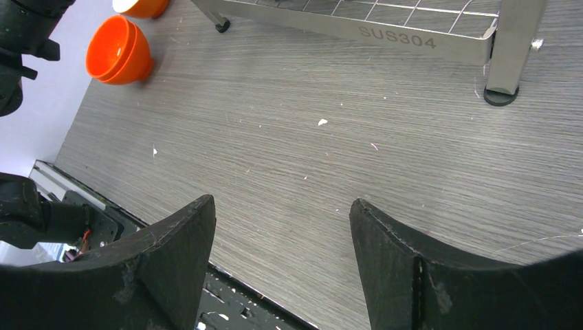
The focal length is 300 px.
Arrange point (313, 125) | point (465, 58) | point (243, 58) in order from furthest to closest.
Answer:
point (243, 58) → point (313, 125) → point (465, 58)

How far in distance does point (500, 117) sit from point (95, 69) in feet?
1.883

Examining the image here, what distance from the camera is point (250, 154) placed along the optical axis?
1.179ft

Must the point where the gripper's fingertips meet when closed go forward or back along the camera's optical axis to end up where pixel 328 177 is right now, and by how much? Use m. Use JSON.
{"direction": "forward", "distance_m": 0.150}

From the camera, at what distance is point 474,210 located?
0.230m

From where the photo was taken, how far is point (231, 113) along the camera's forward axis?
39.5cm

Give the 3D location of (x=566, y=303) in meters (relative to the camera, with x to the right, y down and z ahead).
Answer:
(0.037, 0.018, 0.039)

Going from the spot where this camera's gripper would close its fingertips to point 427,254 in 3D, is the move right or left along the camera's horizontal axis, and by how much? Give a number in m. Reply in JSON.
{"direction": "right", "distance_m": 0.039}

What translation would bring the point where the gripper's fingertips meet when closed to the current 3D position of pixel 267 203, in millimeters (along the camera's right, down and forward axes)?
(-20, 20, 179)

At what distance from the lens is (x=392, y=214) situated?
0.854 feet

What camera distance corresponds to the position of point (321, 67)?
1.117ft

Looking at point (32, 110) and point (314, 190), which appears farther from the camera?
point (32, 110)

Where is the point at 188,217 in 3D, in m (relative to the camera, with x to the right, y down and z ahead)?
(-0.037, 0.018, 0.111)

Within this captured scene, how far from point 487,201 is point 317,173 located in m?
0.148

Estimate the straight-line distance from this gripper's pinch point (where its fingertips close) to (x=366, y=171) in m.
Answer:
0.154

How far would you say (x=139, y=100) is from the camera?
1.701ft

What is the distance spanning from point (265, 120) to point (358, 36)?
0.147 metres

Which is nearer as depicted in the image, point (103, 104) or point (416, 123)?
point (416, 123)

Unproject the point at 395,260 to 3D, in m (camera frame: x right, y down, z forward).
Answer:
(0.032, 0.027, 0.088)

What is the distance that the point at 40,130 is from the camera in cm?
65.8

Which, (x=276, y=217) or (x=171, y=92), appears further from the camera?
(x=171, y=92)

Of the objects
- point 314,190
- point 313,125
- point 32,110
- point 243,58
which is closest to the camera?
point 314,190

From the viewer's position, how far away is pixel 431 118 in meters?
0.265

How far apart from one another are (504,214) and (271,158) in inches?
8.79

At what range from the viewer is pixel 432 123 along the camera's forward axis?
0.263 metres

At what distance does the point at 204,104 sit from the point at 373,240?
370 mm

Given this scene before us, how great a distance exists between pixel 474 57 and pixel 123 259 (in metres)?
0.234
